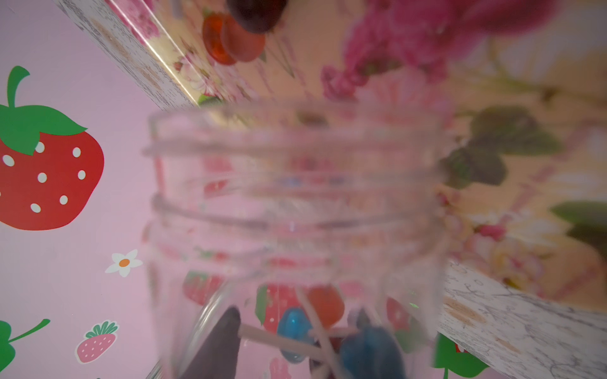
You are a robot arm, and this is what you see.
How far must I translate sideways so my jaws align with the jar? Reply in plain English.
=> The horizontal offset in the image from the tool tip to the jar is 2.3 cm to the left.
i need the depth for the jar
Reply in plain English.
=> The jar has a depth from the camera of 12.2 cm.
